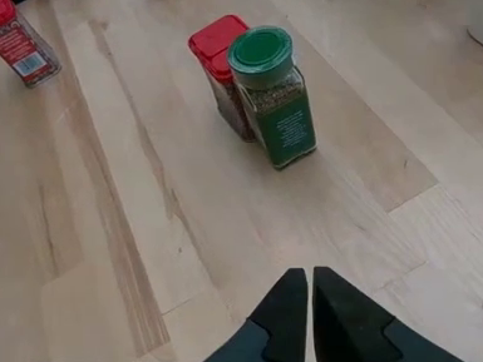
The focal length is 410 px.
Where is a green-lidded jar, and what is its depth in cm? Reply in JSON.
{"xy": [270, 80], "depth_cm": 26.5}
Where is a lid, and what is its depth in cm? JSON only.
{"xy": [211, 40], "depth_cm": 32.1}
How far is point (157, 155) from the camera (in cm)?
38.6
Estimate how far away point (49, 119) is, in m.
0.445
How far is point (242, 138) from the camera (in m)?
0.368
